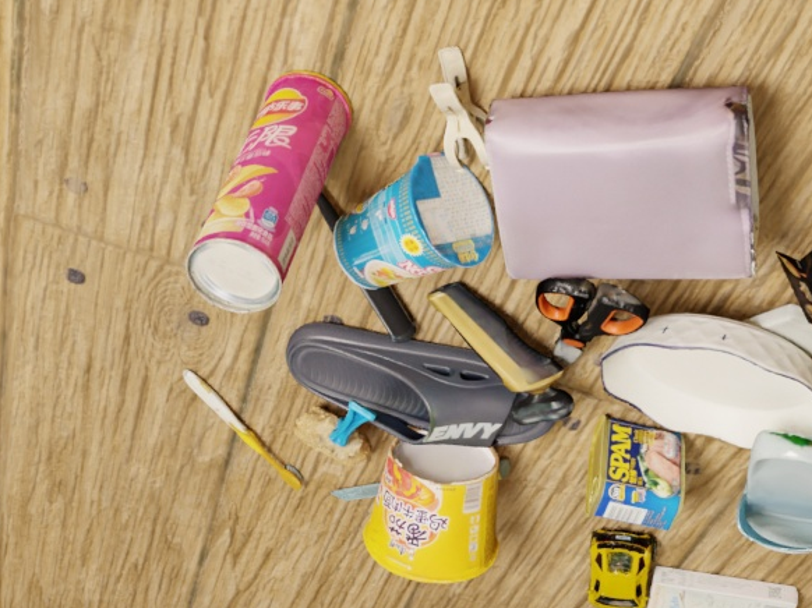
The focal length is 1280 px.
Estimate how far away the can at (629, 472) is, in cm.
122.5
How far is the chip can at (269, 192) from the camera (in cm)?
96.3
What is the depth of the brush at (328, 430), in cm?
120.2
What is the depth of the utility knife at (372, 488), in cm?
135.3
